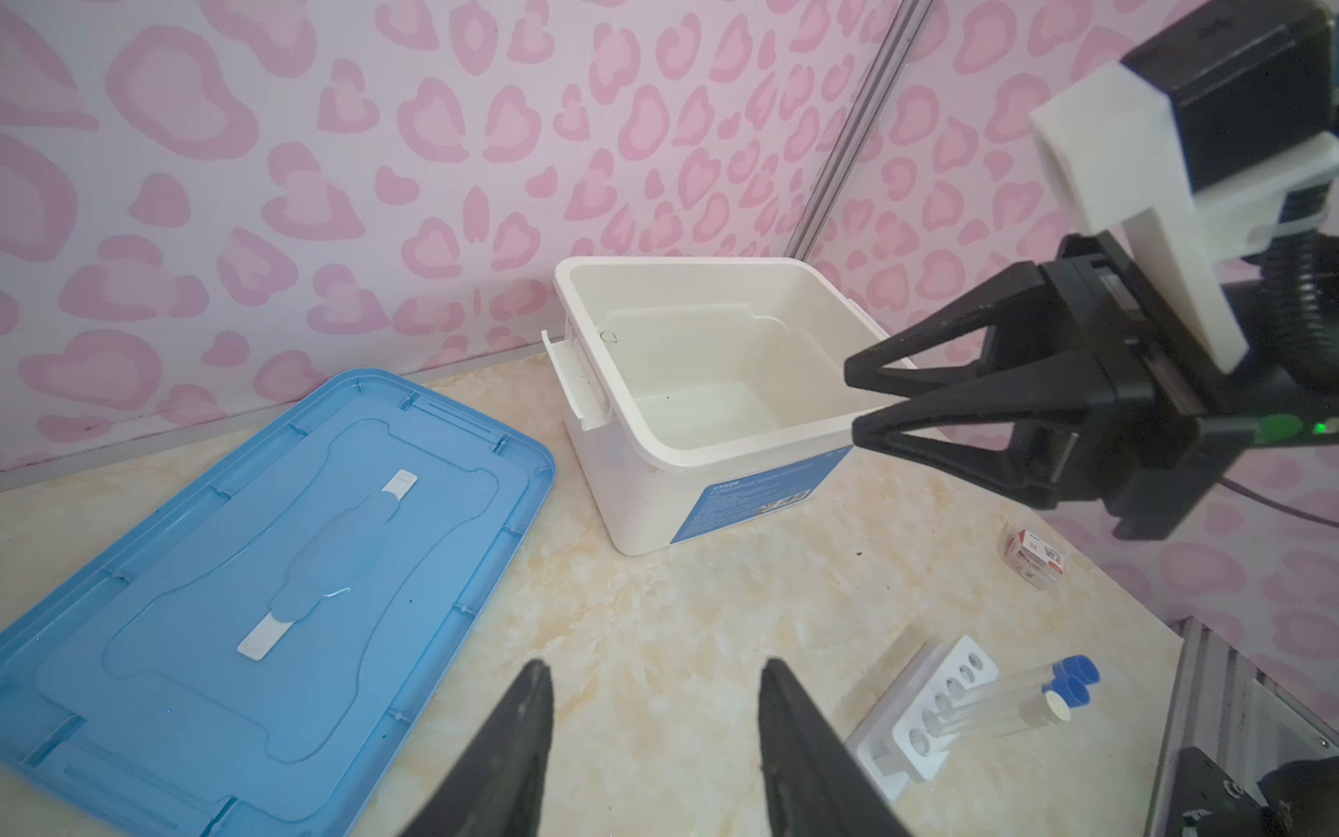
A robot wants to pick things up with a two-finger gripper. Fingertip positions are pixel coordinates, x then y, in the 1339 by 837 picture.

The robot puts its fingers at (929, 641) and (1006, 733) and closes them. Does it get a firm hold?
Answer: No

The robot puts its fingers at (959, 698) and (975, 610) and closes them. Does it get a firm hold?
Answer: No

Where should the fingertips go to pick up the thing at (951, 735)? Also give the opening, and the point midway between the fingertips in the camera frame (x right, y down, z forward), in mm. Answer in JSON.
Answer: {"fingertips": [[1017, 755], [1038, 645]], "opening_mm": 90, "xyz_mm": [247, 170, 305]}

